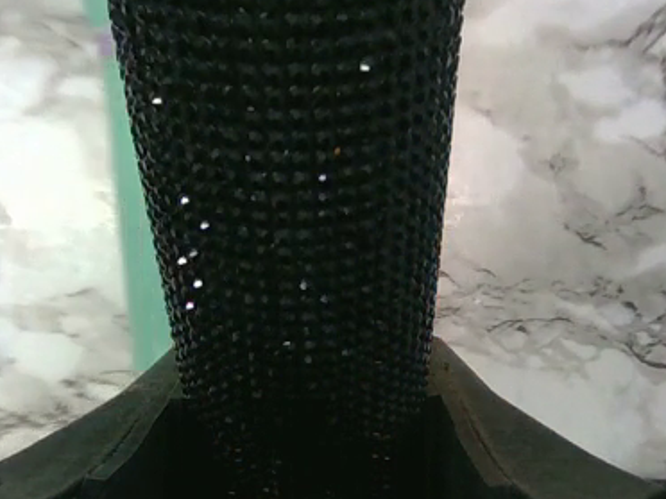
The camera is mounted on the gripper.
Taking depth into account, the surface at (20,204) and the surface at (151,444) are 7.2 inches apart.
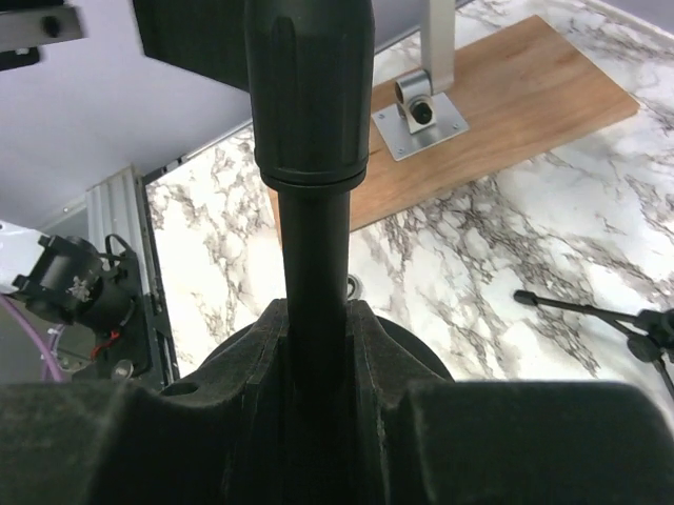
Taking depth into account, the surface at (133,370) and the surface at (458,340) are 14.9 inches apart.
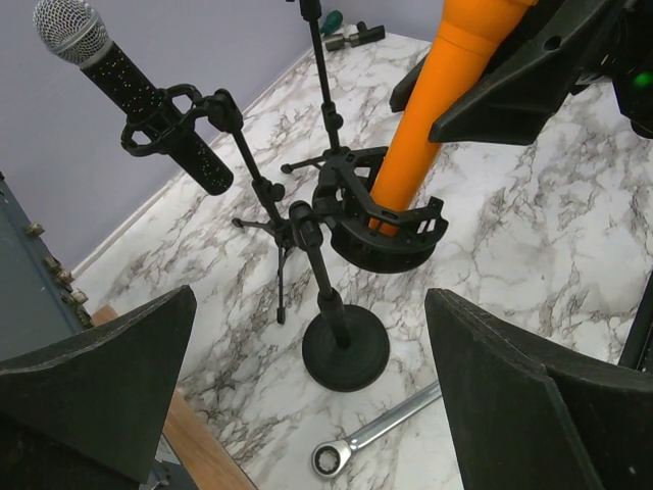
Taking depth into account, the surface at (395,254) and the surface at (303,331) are 11.1 inches apart.
